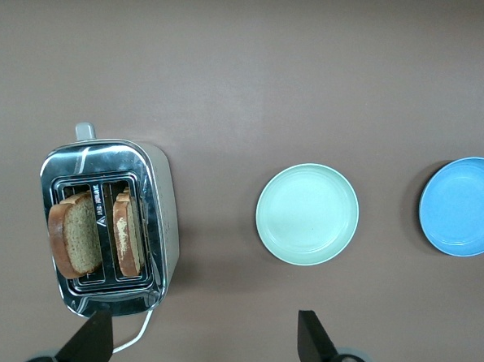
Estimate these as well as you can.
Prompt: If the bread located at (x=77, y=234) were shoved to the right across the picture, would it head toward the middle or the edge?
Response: the middle

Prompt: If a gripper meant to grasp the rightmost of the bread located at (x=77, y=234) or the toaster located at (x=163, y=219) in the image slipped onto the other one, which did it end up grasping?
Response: the bread

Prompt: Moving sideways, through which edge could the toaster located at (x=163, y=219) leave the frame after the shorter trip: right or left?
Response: left

